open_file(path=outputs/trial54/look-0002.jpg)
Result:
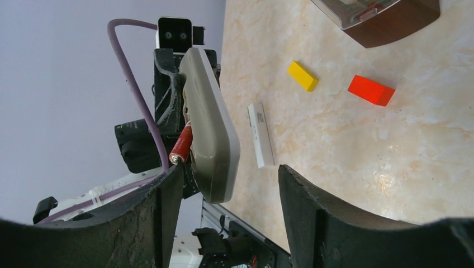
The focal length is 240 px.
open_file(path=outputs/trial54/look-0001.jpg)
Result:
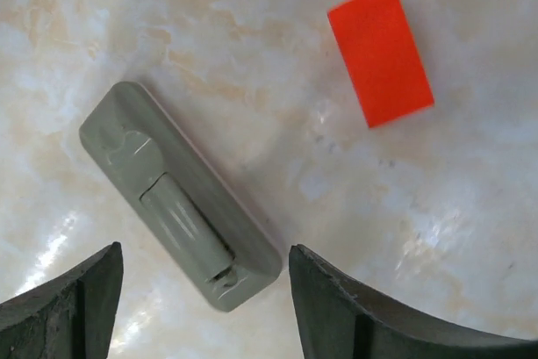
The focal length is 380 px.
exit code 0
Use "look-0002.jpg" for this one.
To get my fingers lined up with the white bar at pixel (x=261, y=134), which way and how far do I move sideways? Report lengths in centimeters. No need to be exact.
6 to the right
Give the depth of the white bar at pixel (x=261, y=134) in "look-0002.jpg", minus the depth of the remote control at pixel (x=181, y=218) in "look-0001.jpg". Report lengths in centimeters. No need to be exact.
35
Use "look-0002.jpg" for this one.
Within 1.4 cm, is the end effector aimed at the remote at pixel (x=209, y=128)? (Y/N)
N
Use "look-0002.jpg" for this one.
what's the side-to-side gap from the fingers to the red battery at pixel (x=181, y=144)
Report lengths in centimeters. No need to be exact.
3 to the left
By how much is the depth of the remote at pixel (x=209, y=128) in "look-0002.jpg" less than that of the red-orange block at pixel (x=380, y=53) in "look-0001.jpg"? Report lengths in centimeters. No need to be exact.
2
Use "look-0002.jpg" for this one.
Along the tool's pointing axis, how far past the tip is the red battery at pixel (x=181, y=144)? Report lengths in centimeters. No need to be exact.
1
